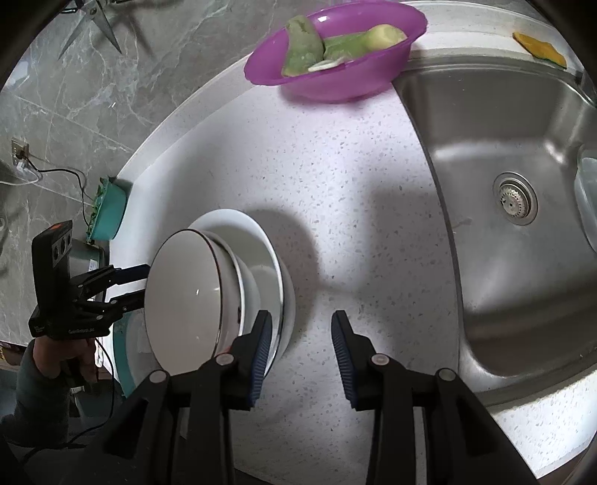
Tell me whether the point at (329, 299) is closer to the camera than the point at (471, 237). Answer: Yes
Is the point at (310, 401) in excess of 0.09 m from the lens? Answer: Yes
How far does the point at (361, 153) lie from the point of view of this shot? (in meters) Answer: 0.197 m
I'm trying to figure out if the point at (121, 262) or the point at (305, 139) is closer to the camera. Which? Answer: The point at (305, 139)
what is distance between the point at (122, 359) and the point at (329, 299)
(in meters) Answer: 0.425 m
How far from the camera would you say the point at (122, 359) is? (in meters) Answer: 0.316 m
